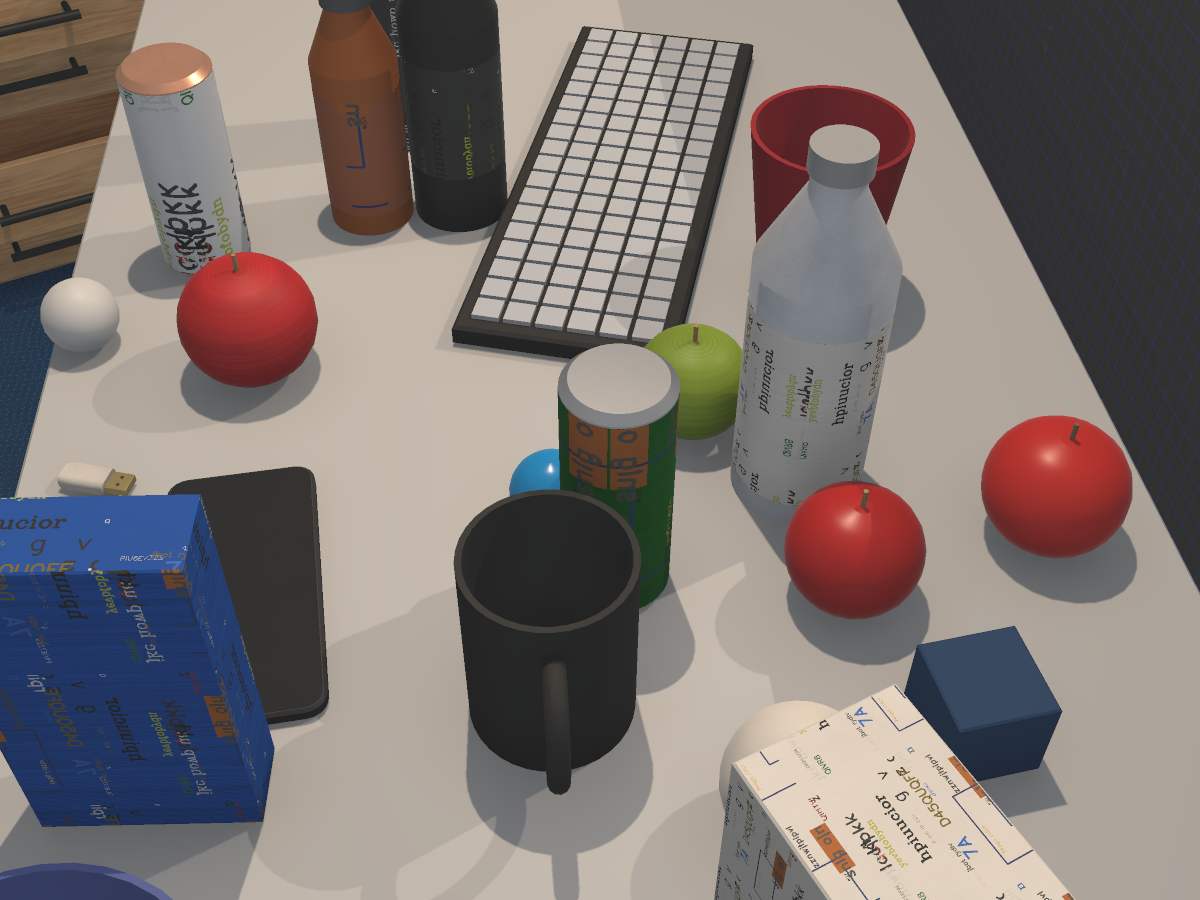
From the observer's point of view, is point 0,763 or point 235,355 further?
point 235,355

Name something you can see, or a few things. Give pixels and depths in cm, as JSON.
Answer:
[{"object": "plug", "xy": [95, 479], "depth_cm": 73.3}, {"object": "block", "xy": [985, 701], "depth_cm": 59.4}]

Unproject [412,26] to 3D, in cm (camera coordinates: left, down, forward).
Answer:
(10.7, -24.3, 80.5)

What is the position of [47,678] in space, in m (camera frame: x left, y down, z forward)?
(0.207, 0.085, 0.525)

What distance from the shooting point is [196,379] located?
0.801m

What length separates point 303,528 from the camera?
28.00 inches

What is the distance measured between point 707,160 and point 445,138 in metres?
0.182

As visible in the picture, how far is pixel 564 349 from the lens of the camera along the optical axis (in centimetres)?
80.8

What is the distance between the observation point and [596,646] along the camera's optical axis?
566 mm

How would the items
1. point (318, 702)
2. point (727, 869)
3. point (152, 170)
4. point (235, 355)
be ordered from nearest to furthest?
point (727, 869) < point (318, 702) < point (235, 355) < point (152, 170)

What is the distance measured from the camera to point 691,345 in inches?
28.90

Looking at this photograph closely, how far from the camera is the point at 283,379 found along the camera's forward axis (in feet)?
2.629

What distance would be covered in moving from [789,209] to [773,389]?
0.289 ft

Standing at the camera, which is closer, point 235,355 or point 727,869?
point 727,869

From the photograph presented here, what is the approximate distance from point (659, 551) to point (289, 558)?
0.186 m

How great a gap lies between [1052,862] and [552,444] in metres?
0.329

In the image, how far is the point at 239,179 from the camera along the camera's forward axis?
3.084ft

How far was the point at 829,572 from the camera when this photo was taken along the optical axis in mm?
645
